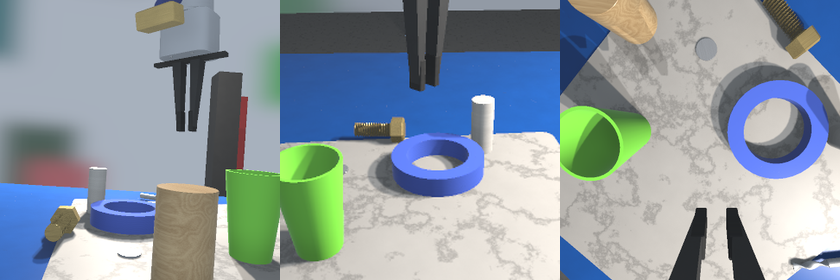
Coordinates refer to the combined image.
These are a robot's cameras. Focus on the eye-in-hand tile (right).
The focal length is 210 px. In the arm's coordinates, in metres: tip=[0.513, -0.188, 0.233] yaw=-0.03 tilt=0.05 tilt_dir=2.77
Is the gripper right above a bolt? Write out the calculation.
Bolt: pixel (792, 28)
Going straight down, the gripper lands at: (721, 160)
Gap right in the picture ≈ 0.074 m
Gap up in the picture ≈ 0.151 m
Picture right, in the arm's axes = (cos(yaw), sin(yaw)) = (cos(-0.03), sin(-0.03)) = (1.000, -0.030)
Picture up, in the arm's axes = (-sin(yaw), cos(yaw)) = (0.030, 1.000)
Move = gap right × picture right + gap up × picture up = 0.074 × (1.000, -0.030) + 0.151 × (0.030, 1.000) = (0.079, 0.149) m
Target = tip + move = (0.513, -0.188) + (0.079, 0.149) = (0.592, -0.039) m
Length of the move = √(0.079² + 0.149²) = 0.169 m
Lined up (within 0.02 m)? 0.169 ≥ 0.02, so no
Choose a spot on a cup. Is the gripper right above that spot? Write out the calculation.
Cup: pixel (596, 140)
Going straight down, the gripper lands at: (721, 160)
Gap right in the picture ≈ -0.138 m
Gap up in the picture ≈ 0.032 m
Picture right, in the arm's axes = (cos(yaw), sin(yaw)) = (cos(-0.03), sin(-0.03)) = (1.000, -0.030)
Picture up, in the arm's axes = (-sin(yaw), cos(yaw)) = (0.030, 1.000)
Move = gap right × picture right + gap up × picture up = -0.138 × (1.000, -0.030) + 0.032 × (0.030, 1.000) = (-0.137, 0.036) m
Target = tip + move = (0.513, -0.188) + (-0.137, 0.036) = (0.376, -0.152) m
Length of the move = √((-0.137)² + 0.036²) = 0.142 m
Lined up (within 0.02 m)? 0.142 ≥ 0.02, so no
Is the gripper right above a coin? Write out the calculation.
Coin: pixel (706, 49)
Going straight down, the gripper lands at: (721, 160)
Gap right in the picture ≈ -0.018 m
Gap up in the picture ≈ 0.137 m
Picture right, in the arm's axes = (cos(yaw), sin(yaw)) = (cos(-0.03), sin(-0.03)) = (1.000, -0.030)
Picture up, in the arm's axes = (-sin(yaw), cos(yaw)) = (0.030, 1.000)
Move = gap right × picture right + gap up × picture up = -0.018 × (1.000, -0.030) + 0.137 × (0.030, 1.000) = (-0.014, 0.138) m
Target = tip + move = (0.513, -0.188) + (-0.014, 0.138) = (0.499, -0.050) m
Length of the move = √((-0.014)² + 0.138²) = 0.139 m
Lined up (within 0.02 m)? 0.139 ≥ 0.02, so no
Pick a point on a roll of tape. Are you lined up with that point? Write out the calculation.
Roll of tape: pixel (807, 142)
Going straight down, the gripper lands at: (721, 160)
Gap right in the picture ≈ 0.099 m
Gap up in the picture ≈ 0.028 m
Picture right, in the arm's axes = (cos(yaw), sin(yaw)) = (cos(-0.03), sin(-0.03)) = (1.000, -0.030)
Picture up, in the arm's axes = (-sin(yaw), cos(yaw)) = (0.030, 1.000)
Move = gap right × picture right + gap up × picture up = 0.099 × (1.000, -0.030) + 0.028 × (0.030, 1.000) = (0.100, 0.025) m
Target = tip + move = (0.513, -0.188) + (0.100, 0.025) = (0.613, -0.163) m
Length of the move = √(0.100² + 0.025²) = 0.103 m
Lined up (within 0.02 m)? 0.103 ≥ 0.02, so no
